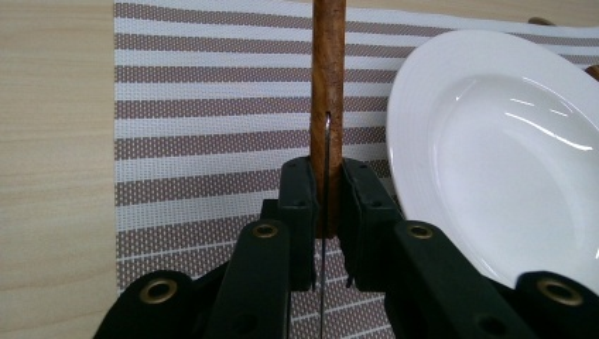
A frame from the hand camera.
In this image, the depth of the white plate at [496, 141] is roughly 20.0 centimetres.
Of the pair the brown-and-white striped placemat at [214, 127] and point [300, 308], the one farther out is the brown-and-white striped placemat at [214, 127].
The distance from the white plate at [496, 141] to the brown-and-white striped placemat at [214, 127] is 17.9 centimetres.
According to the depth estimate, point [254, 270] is 5.9 centimetres from the camera.
